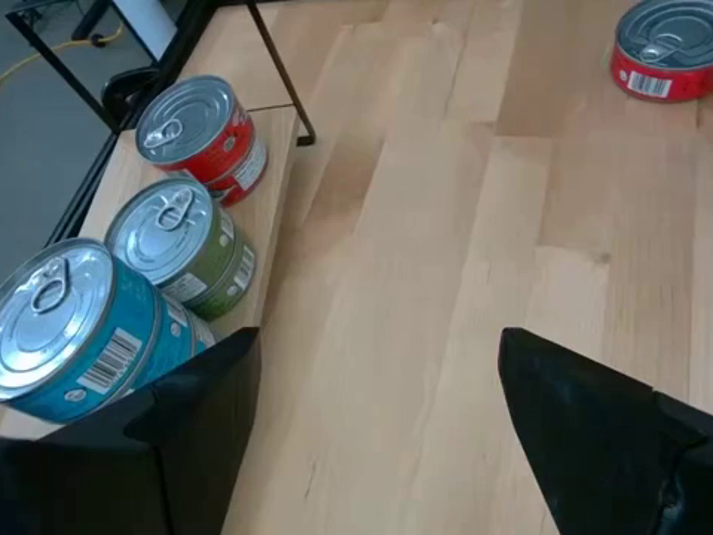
Of the spot at (303, 26) and the spot at (31, 358), which is a longer way from the camera? Answer in a sentence. In this photo, of the spot at (303, 26) and the spot at (31, 358), the more distant one is the spot at (303, 26).
What distance separates the spot at (419, 204) from the camera? Give it in cm. A rough figure will do. Answer in a sentence. From the lens, the spot at (419, 204) is about 39 cm away.
How far does the camera sit from the spot at (535, 347)? Give it in cm. A rough figure will do. Answer in a sentence. From the viewpoint of this photo, the spot at (535, 347) is 10 cm away.
I'm trying to tell which is farther from the camera, the spot at (605, 76) or the spot at (437, 404). Answer in a sentence. In terms of distance to the camera, between the spot at (605, 76) and the spot at (437, 404) the larger belongs to the spot at (605, 76).
Can you estimate how far the spot at (605, 76) is from the spot at (419, 204)? Give it in cm. A rough figure will do. Answer in a sentence. The spot at (419, 204) and the spot at (605, 76) sit about 19 cm from each other.
Does the spot at (51, 122) sit beyond the 470 cm mark from the camera? True or false? false
